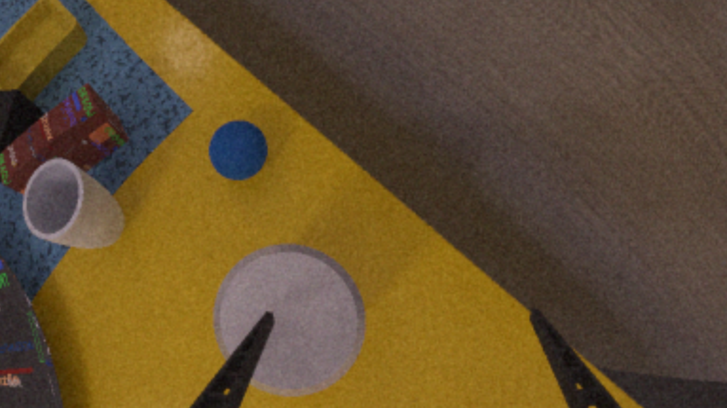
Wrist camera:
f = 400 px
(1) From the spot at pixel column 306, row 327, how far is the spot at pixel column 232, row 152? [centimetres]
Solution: 14 centimetres
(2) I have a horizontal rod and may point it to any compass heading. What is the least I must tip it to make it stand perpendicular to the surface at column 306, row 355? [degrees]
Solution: 90°
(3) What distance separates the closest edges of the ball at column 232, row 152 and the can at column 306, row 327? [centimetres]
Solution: 7 centimetres
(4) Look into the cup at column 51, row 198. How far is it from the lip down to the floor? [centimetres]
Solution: 7 centimetres
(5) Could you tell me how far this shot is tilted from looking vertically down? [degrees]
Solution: 16°
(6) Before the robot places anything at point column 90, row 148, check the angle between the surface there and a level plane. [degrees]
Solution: 90°
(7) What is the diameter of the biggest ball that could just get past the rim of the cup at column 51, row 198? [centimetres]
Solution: 4 centimetres
